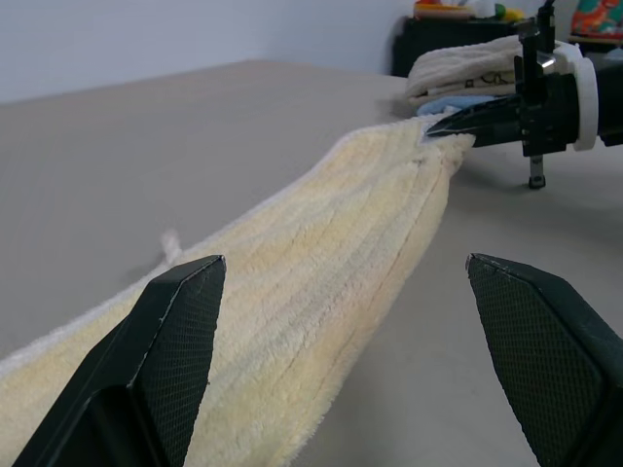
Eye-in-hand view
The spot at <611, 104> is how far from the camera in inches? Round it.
9in
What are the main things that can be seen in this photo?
A pale yellow towel, a grey table, black gripper fingers, another black robot gripper, folded cloths and a pale wall.
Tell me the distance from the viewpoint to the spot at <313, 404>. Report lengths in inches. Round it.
5in
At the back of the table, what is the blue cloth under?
A whitish folded cloth with dark markings.
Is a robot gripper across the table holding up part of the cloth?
Yes, by one corner.
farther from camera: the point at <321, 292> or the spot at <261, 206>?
The spot at <261, 206>
